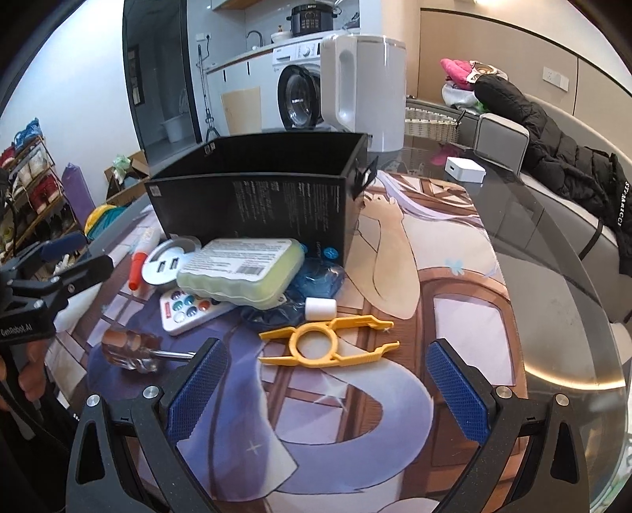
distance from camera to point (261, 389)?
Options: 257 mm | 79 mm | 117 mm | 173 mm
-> 117 mm
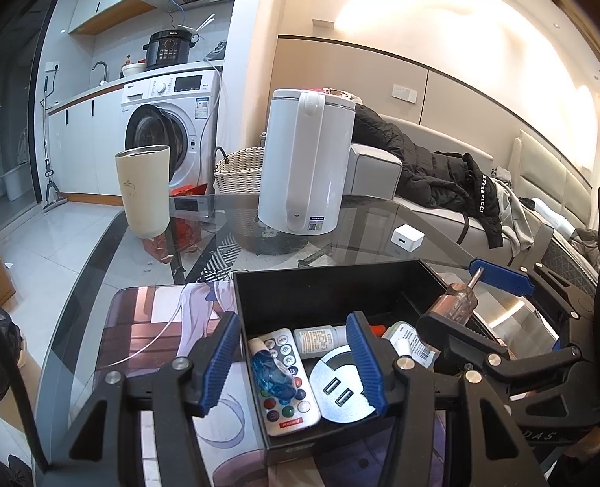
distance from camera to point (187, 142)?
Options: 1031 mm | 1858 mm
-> 1031 mm
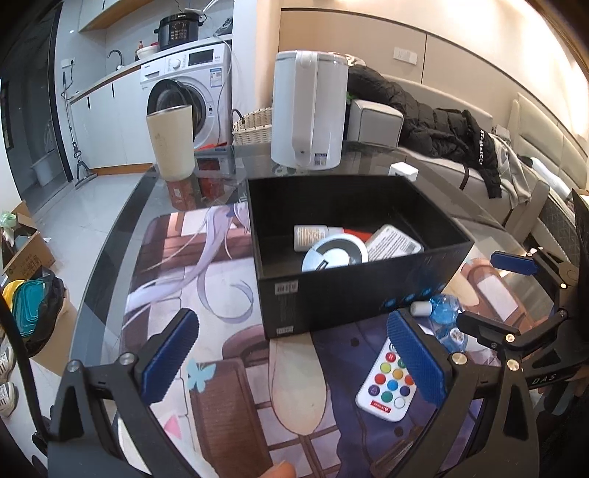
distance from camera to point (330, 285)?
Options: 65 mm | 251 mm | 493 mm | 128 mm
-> 128 mm
